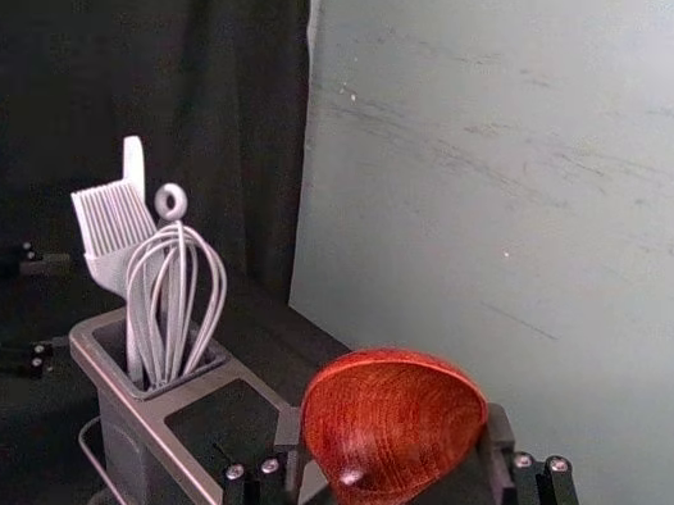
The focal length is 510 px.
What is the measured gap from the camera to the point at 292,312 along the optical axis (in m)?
0.59

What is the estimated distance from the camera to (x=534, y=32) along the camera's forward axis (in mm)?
605

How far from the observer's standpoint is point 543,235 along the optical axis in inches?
26.39

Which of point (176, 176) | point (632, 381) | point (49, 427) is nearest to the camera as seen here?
point (49, 427)

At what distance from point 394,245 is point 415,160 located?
0.15 metres

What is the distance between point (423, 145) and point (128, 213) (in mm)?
577

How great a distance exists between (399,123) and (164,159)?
396mm

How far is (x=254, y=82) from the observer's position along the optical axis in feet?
2.76

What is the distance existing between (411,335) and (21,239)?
0.60m

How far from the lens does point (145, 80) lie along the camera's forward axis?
77.1 cm

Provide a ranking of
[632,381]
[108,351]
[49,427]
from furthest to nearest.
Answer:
[632,381] → [49,427] → [108,351]

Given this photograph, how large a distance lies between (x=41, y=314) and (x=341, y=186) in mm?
509

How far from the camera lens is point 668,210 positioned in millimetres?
563

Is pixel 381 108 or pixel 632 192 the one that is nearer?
pixel 632 192

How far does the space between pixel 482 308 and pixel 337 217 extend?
1.004 feet

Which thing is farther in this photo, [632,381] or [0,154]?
[0,154]

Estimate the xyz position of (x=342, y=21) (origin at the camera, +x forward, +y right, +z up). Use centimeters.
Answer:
(79.4, 0.9, 36.9)

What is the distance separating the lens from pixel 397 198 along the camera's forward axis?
0.82 meters

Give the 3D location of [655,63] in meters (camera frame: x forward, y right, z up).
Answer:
(0.531, 0.350, 0.208)

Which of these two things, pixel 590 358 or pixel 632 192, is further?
pixel 590 358

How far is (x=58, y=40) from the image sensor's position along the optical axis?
2.233ft

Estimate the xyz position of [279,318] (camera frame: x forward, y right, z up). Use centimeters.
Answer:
(57.8, -6.4, -7.5)

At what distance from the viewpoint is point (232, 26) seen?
783 millimetres
